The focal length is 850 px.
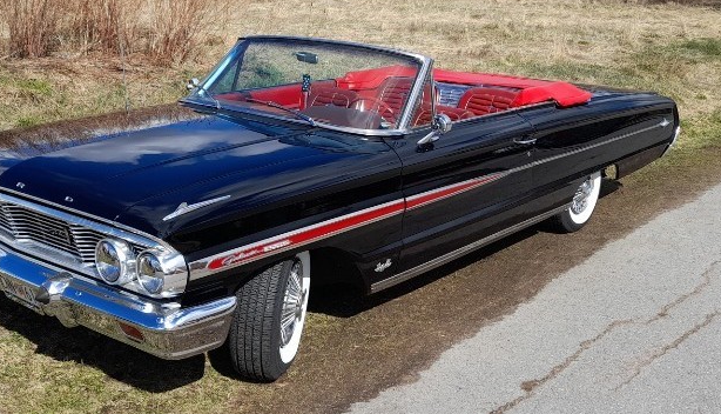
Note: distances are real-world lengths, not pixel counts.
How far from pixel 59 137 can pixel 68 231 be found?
2.93 ft

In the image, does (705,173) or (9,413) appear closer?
(9,413)

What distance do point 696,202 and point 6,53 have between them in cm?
718

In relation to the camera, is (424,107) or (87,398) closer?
(87,398)

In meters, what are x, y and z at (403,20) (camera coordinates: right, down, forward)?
(0.91, -3.98, 18.12)

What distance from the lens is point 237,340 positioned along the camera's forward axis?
3.57m

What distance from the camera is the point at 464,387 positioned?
382cm

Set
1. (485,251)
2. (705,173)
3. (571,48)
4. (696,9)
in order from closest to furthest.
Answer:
(485,251)
(705,173)
(571,48)
(696,9)

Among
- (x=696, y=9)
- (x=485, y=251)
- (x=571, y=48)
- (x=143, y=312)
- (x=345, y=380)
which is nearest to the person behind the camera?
(x=143, y=312)

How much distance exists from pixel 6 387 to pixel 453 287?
2521mm

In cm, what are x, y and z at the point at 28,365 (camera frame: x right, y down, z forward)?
(-145, 69, 373)

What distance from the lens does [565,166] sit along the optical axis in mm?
5419

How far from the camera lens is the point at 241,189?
338 centimetres

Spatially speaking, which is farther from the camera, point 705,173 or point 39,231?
point 705,173

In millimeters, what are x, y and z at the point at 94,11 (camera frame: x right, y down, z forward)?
(-3085, -2266, 9720)

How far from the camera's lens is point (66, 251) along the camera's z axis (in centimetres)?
341

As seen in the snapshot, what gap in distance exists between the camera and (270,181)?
3.50m

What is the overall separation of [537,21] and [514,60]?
7.09m

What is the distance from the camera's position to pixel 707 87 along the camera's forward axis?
41.1 ft

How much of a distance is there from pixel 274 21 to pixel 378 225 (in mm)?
12010

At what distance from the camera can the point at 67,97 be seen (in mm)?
8353

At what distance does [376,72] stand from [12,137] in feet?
6.17

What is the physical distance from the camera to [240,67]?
16.2 ft
